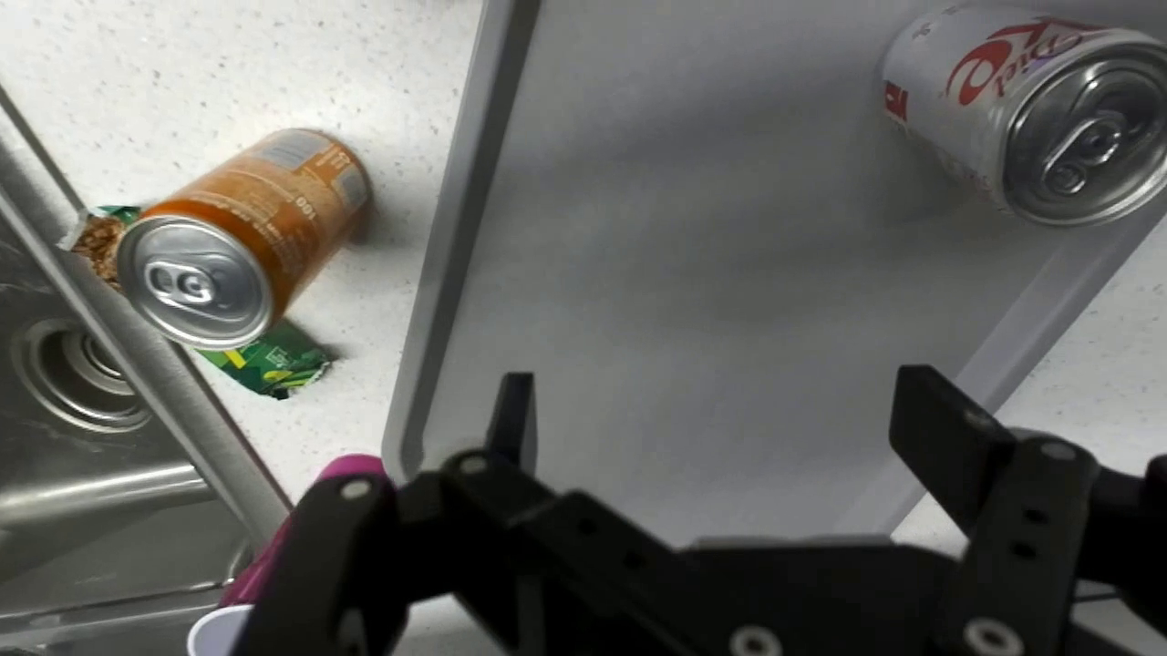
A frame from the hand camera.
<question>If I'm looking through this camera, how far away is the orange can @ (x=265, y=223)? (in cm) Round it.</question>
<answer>23</answer>
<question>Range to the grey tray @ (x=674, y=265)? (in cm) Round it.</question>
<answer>34</answer>
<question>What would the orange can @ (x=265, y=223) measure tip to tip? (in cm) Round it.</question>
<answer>11</answer>
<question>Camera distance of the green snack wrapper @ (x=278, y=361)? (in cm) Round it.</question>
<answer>34</answer>
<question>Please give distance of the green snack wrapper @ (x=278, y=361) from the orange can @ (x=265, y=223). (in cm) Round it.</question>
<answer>13</answer>
